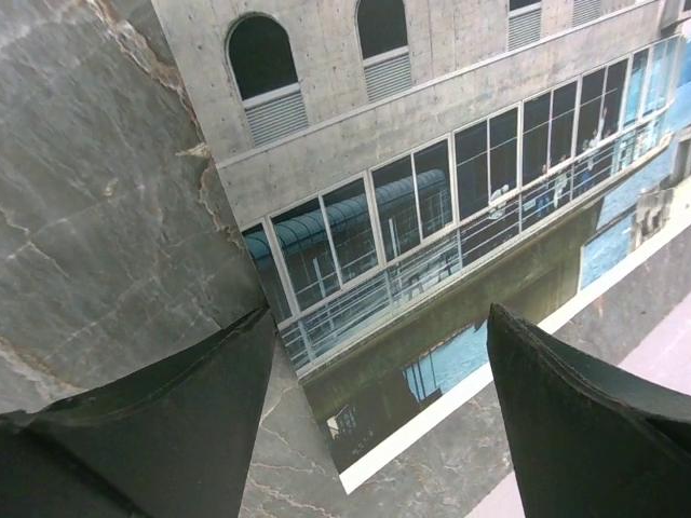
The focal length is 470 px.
The distance from the camera to pixel 388,409 minus the distance to pixel 82,407 comes out to 13.6 centimetres.
Seen from the camera, pixel 348,91 lies at a depth of 13.4 centimetres.
The estimated depth of pixel 104,86 from the camera is 10.6 centimetres.
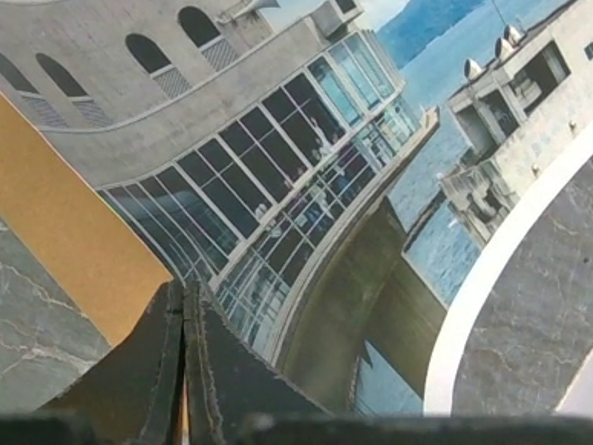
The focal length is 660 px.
The distance from the camera to pixel 527,327 minus the distance to pixel 264,63 comes out to 9.7 centimetres.
Seen from the camera, pixel 89,315 lies at a depth of 27.5 centimetres.
The estimated depth of pixel 322,57 from the camera is 32.1 centimetres.
